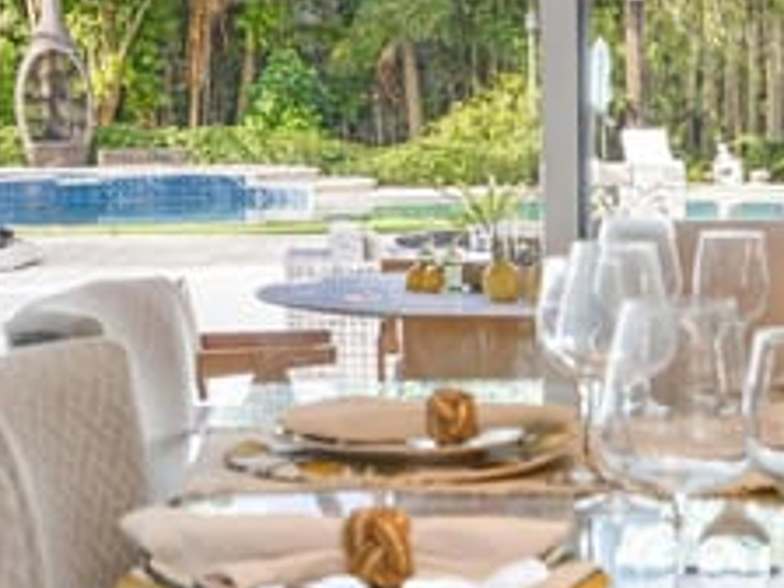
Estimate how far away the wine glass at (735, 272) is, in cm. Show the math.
Opposite edges: (747, 229), (747, 327)
Actual size ≈ 10.4 cm
Size in the image = 327 - 229 = 98 px
Focal length ≈ 1750 px
Depth = focal length * actual size / size in the image = 1750 * 10.4 / 98 = 185.7 cm
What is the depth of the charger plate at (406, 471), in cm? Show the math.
Opposite edges: (221, 462), (572, 459)
Actual size ≈ 34.9 cm
Size in the image = sqrt((572 - 221)^2 + (462 - 459)^2) = 351 px
Depth = focal length * actual size / size in the image = 1750 * 34.9 / 351 = 174.0 cm
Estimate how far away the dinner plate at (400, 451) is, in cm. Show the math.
Opposite edges: (279, 451), (530, 440)
Actual size ≈ 25.1 cm
Size in the image = sqrt((530 - 279)^2 + (451 - 440)^2) = 251 px
Depth = focal length * actual size / size in the image = 1750 * 25.1 / 251 = 175.0 cm
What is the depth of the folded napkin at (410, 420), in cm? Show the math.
Opposite edges: (277, 420), (575, 420)
Actual size ≈ 32.0 cm
Size in the image = 575 - 277 = 298 px
Depth = focal length * actual size / size in the image = 1750 * 32.0 / 298 = 187.9 cm
